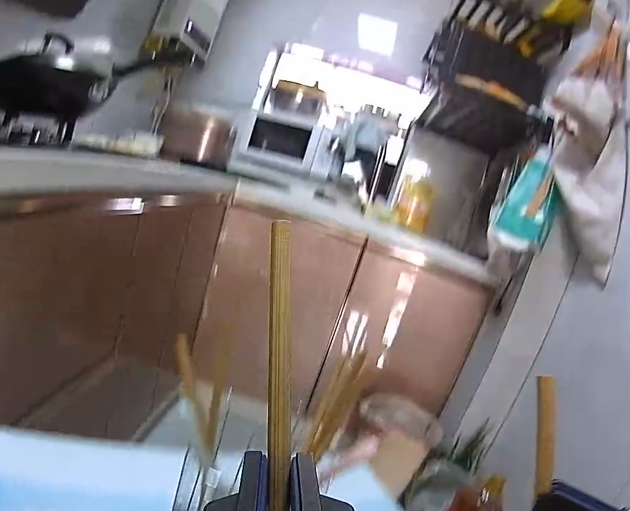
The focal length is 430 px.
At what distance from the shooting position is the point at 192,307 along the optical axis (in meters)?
1.270

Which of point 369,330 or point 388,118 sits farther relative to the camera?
point 388,118

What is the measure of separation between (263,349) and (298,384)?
17.1 cm

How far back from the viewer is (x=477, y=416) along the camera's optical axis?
1175 mm

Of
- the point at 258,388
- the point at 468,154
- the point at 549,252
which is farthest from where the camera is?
the point at 468,154

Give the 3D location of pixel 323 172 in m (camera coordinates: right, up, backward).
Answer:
(0.038, 0.355, -1.802)

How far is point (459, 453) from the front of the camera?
116.1cm

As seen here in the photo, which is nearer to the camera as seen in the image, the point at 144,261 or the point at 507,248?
the point at 144,261

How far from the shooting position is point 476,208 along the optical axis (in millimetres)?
1717

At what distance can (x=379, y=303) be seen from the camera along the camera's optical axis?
1.338 m

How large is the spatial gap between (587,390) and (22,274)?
1.135 metres

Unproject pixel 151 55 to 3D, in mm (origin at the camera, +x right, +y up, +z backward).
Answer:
(-596, 810, -1450)

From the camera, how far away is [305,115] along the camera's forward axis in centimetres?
183.1

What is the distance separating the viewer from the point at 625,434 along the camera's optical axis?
25.60 inches

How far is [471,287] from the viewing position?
129.8 cm

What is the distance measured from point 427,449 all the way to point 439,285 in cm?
50.6

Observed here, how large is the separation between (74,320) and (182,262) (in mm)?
477

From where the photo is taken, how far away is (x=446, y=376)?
4.429ft

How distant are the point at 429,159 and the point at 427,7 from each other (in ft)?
2.497

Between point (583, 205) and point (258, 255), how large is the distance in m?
0.978

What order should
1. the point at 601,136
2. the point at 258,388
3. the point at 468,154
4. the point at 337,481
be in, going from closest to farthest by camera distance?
the point at 337,481, the point at 601,136, the point at 258,388, the point at 468,154

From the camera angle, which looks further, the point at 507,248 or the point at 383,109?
the point at 383,109

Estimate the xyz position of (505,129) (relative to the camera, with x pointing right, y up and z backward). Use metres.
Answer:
(0.649, 0.459, -1.329)
